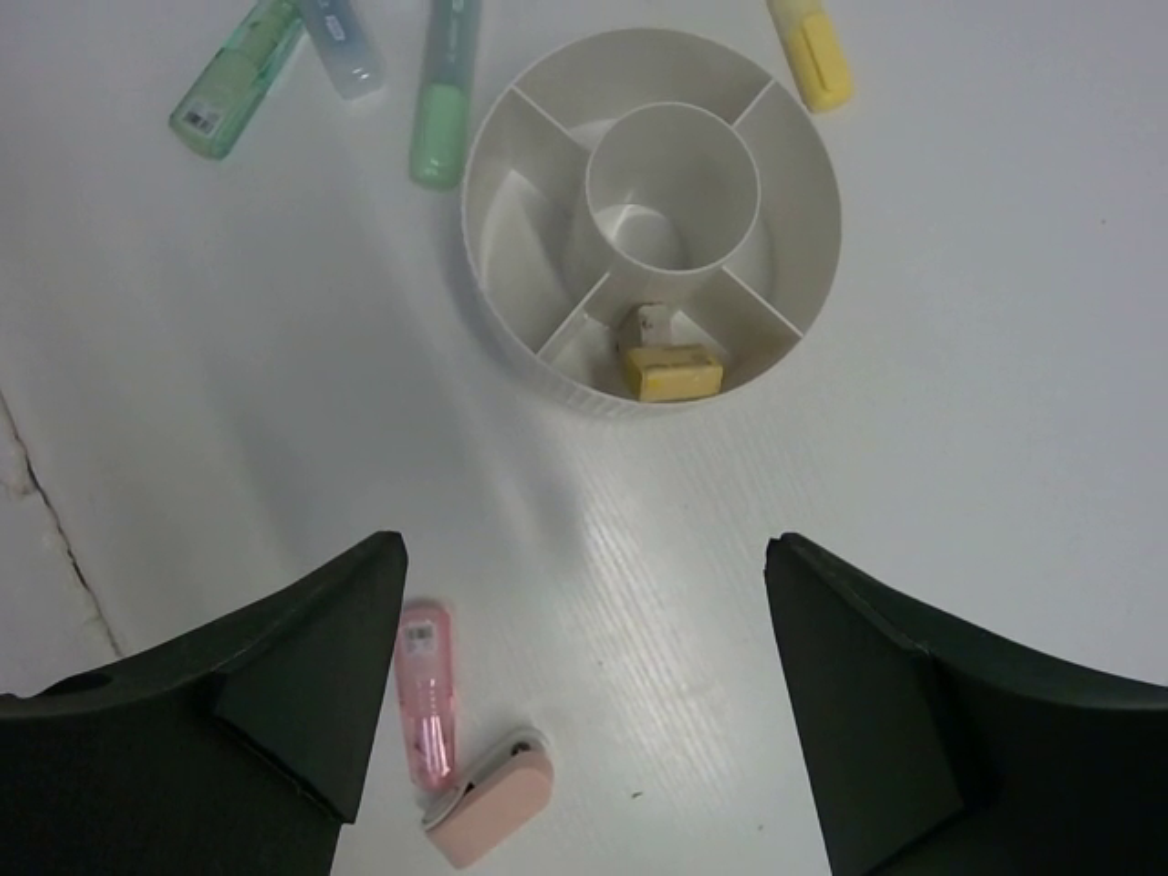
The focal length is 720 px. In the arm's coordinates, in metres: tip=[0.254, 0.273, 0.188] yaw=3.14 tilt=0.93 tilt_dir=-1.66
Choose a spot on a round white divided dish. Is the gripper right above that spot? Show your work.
Round white divided dish: at (646, 168)
Where the gripper would land: (540, 520)
Error right in the picture ≈ 0.043 m
Error up in the picture ≈ 0.148 m
Picture right, in the arm's axes = (cos(yaw), sin(yaw)) = (cos(3.14), sin(3.14)) = (-1.000, 0.002)
Picture up, in the arm's axes = (-sin(yaw), cos(yaw)) = (-0.002, -1.000)
Move = error right × picture right + error up × picture up = 0.043 × (-1.000, 0.002) + 0.148 × (-0.002, -1.000) = (-0.043, -0.148) m
New position = tip + move = (0.254, 0.273) + (-0.043, -0.148) = (0.211, 0.125) m
Length of the move = √((-0.043)² + (-0.148)²) = 0.154 m
Lined up (within 0.02 m)? 0.154 ≥ 0.02, so no
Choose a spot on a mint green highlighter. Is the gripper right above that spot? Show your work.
Mint green highlighter: at (448, 73)
Where the gripper would land: (540, 520)
Error right in the picture ≈ -0.044 m
Error up in the picture ≈ 0.219 m
Picture right, in the arm's axes = (cos(yaw), sin(yaw)) = (cos(3.14), sin(3.14)) = (-1.000, 0.002)
Picture up, in the arm's axes = (-sin(yaw), cos(yaw)) = (-0.002, -1.000)
Move = error right × picture right + error up × picture up = -0.044 × (-1.000, 0.002) + 0.219 × (-0.002, -1.000) = (0.044, -0.219) m
New position = tip + move = (0.254, 0.273) + (0.044, -0.219) = (0.298, 0.054) m
Length of the move = √(0.044² + (-0.219)²) = 0.223 m
Lined up (within 0.02 m)? 0.223 ≥ 0.02, so no
